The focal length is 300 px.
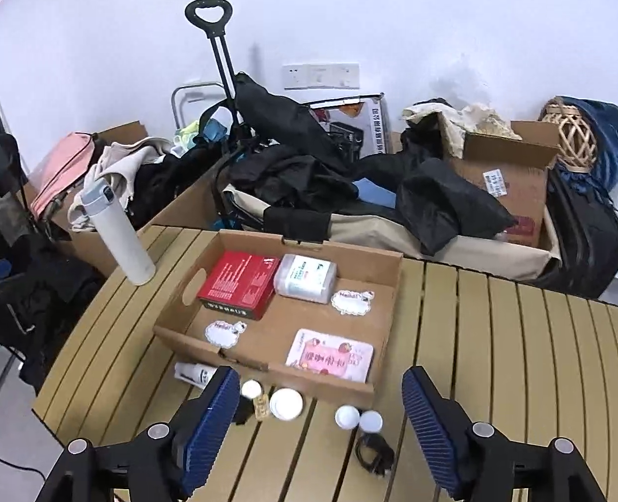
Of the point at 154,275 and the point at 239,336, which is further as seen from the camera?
the point at 154,275

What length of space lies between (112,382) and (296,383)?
0.32 m

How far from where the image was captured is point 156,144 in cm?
79.5

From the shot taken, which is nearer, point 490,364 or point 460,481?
point 460,481

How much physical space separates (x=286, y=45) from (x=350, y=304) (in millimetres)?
834

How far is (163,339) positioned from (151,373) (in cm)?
7.5

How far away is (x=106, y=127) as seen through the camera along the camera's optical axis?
1.18 m

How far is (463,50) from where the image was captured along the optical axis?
62.7 centimetres

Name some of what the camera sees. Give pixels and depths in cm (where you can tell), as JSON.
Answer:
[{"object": "red box", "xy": [238, 278], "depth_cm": 46.1}, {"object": "black cable", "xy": [375, 449]}, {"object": "white thermos", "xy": [116, 233], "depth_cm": 45.5}, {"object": "white tube", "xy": [193, 374], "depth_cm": 36.7}, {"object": "pink pack", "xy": [330, 355], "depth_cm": 36.7}, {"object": "shallow cardboard box", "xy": [389, 272], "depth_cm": 44.3}]

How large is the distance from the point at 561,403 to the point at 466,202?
0.35 metres

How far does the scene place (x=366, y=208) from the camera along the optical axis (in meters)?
0.68

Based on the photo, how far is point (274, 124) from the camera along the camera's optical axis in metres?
0.75

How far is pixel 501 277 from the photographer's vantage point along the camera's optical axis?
1.482 ft

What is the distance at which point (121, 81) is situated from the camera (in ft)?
3.27

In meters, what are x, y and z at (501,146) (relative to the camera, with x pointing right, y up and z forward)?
(0.355, 0.210, 0.461)

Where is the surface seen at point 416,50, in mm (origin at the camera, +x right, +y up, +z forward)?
(293, 586, 685)

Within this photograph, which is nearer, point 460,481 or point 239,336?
point 460,481

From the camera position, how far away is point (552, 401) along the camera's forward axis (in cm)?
28.0
